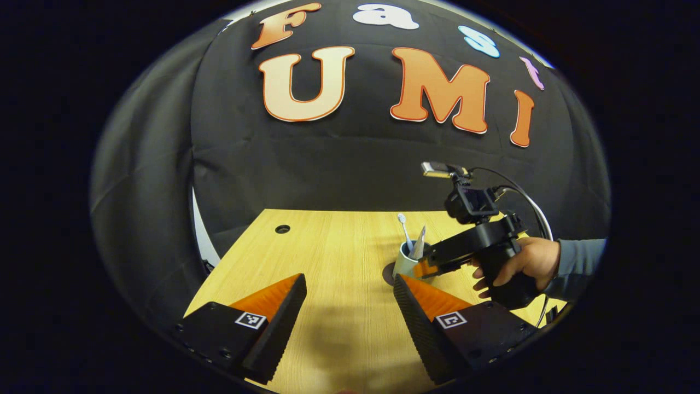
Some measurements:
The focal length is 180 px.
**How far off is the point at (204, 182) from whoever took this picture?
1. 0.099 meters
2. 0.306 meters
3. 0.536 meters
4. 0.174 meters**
3.

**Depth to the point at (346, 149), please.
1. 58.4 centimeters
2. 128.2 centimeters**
1.

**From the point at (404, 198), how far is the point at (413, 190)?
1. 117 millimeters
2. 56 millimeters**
2.

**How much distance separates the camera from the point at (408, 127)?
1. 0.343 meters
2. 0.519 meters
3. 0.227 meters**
2.

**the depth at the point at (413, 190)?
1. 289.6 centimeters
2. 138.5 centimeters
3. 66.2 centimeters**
3.

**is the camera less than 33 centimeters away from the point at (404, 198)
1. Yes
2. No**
2.

